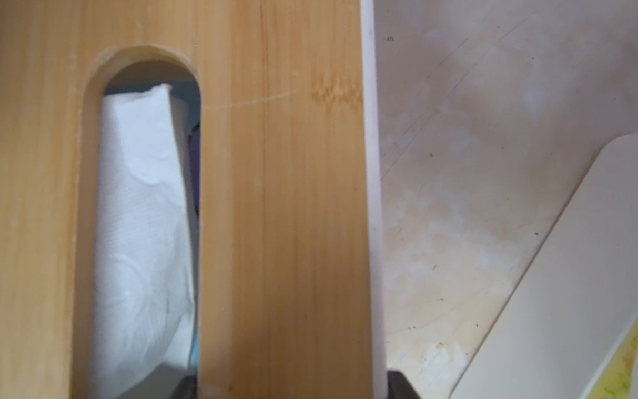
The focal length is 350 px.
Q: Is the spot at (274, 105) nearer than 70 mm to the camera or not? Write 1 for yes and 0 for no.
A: 0
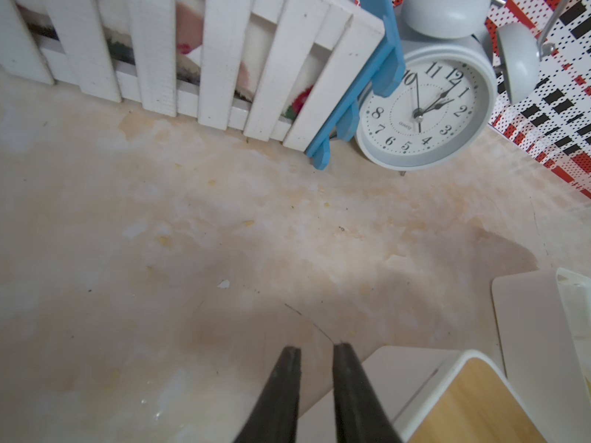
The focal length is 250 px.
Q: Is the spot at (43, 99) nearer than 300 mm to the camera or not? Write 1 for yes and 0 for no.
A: 1
